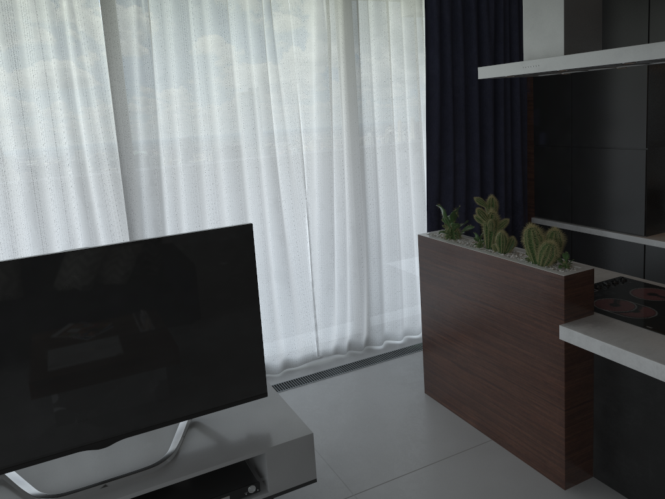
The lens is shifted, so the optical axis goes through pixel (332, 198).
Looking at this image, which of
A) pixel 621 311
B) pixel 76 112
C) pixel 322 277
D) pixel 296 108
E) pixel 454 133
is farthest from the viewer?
pixel 454 133

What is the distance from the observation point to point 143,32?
3120 millimetres

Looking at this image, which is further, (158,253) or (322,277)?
(322,277)

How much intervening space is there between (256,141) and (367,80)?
34.7 inches

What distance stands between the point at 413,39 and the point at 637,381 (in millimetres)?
2522

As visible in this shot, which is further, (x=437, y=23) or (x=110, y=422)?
(x=437, y=23)

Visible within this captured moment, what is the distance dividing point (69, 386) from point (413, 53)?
295 cm

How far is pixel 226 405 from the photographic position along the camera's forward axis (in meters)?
2.20

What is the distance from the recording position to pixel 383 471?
2700mm

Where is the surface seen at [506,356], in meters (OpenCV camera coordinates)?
(0.83, 0.75, 2.71)

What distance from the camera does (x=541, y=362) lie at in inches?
99.1

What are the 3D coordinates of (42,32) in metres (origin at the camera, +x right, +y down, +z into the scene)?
(-1.50, -0.86, 2.97)

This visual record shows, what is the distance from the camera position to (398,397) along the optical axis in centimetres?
337

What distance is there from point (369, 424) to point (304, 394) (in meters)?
0.53

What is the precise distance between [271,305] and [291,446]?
159 centimetres

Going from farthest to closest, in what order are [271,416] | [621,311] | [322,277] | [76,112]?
1. [322,277]
2. [76,112]
3. [621,311]
4. [271,416]

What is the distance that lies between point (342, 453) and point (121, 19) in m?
2.55

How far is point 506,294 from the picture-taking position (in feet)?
8.74

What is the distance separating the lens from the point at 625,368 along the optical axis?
7.69 ft

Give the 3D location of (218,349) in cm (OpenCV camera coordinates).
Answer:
(-43, 57, 217)

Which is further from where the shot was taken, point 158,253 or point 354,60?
point 354,60

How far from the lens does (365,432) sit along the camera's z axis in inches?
119

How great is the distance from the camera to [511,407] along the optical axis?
8.96 ft
